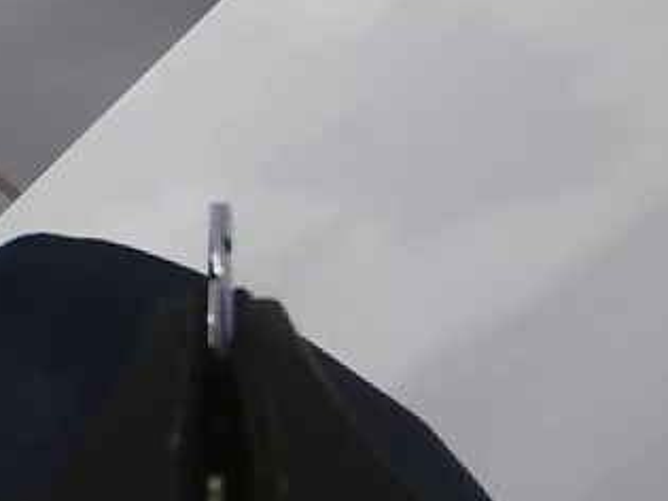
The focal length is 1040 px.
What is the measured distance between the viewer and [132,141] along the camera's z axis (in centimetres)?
64.5

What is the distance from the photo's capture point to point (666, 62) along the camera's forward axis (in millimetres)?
423

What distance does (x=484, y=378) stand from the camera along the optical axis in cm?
38.3

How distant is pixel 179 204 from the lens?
566mm

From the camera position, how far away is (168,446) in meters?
0.085

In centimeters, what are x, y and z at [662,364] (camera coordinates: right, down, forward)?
(10.2, 3.5, 34.8)

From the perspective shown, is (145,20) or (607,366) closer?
(607,366)

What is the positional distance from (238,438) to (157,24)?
111.7cm

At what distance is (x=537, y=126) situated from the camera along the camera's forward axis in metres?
0.443

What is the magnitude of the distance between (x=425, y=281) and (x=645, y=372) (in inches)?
4.01

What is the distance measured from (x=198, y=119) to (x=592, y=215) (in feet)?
0.928

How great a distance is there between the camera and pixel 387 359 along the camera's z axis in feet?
1.355

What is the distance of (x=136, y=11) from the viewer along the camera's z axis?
113.9 centimetres

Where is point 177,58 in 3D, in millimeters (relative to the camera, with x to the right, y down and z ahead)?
(-104, -128, 681)

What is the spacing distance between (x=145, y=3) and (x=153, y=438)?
1.114m

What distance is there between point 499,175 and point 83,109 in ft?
2.562

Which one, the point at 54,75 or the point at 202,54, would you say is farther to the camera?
the point at 54,75

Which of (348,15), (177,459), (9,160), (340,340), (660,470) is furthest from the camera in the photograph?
(9,160)

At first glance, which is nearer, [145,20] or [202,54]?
[202,54]

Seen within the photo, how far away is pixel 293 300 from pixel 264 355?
36.4 cm

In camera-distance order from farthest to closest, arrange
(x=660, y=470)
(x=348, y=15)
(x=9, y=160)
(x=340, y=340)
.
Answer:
(x=9, y=160) → (x=348, y=15) → (x=340, y=340) → (x=660, y=470)

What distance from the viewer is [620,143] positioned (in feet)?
1.354

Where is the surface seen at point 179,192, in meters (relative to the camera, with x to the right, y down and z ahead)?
(-0.086, -0.032, 0.575)
